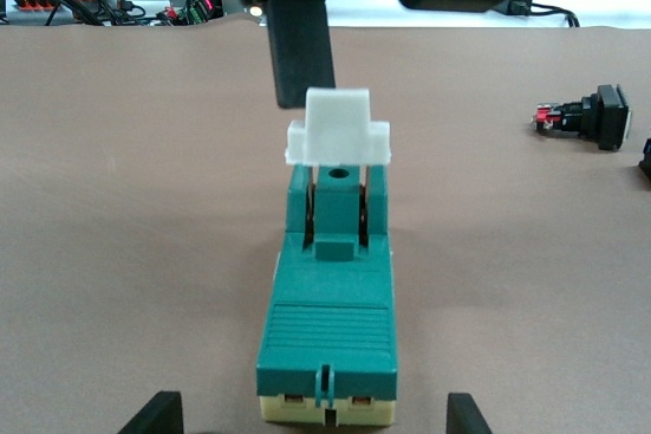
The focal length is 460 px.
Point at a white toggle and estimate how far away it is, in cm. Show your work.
Location: (337, 130)
Edge pixels: (288, 127), (389, 127)
Apparent size = 389 - 288 = 101 px
Real size ≈ 4.0 cm
Depth = focal length × real size / apparent size = 460 × 4.0 / 101 = 18.2 cm
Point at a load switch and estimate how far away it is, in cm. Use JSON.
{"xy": [325, 312], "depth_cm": 15.4}
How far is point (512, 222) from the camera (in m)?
0.255
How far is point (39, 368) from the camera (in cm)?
17.2
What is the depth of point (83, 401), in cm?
16.0
